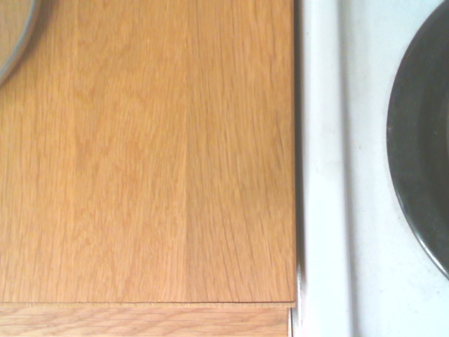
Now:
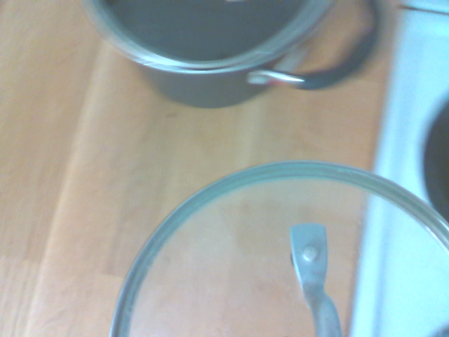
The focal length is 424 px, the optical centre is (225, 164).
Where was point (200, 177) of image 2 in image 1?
out of view
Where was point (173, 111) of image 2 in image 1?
out of view
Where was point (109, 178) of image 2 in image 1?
out of view
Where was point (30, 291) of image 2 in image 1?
out of view
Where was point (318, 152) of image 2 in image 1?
out of view
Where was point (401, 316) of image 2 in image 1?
out of view
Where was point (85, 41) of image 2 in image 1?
out of view
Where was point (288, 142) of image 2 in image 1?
out of view
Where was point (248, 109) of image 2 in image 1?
out of view
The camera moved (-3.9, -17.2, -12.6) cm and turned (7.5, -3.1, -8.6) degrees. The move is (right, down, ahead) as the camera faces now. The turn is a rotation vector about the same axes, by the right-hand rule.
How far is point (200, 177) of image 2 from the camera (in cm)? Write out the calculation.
Same point in image 1: out of view, so can't triangulate
Depth ~ 36.5 cm
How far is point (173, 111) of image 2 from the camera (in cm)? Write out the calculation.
Same point in image 1: out of view, so can't triangulate
Depth ~ 37.7 cm
